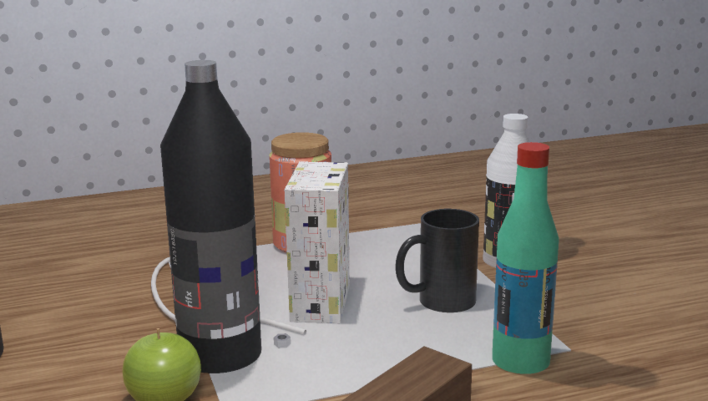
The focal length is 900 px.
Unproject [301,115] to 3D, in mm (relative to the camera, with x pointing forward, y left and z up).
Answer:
(1528, 89, 144)

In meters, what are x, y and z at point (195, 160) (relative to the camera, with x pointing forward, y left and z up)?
(0.843, 0.148, 0.037)

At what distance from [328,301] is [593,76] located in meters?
0.906

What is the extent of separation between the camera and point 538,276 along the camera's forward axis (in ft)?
2.878

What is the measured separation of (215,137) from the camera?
84.7cm

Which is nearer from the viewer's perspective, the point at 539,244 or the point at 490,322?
the point at 539,244

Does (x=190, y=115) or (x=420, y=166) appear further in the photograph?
(x=420, y=166)

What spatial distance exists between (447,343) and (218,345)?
0.246m

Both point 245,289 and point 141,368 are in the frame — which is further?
point 245,289

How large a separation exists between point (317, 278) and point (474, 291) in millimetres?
189

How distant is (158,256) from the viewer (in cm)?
121.2

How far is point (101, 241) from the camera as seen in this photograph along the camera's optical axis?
1264mm

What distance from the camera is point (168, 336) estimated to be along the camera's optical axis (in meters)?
0.859

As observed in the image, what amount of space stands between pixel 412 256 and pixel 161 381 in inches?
18.09

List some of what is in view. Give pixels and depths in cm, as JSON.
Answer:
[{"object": "box", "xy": [317, 241], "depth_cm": 98.8}, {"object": "mug", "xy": [444, 260], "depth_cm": 102.1}, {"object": "bottle", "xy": [211, 225], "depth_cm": 86.6}]

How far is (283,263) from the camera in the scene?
3.872 ft

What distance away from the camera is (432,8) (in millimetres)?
1545

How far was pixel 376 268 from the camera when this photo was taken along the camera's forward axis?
3.813 ft
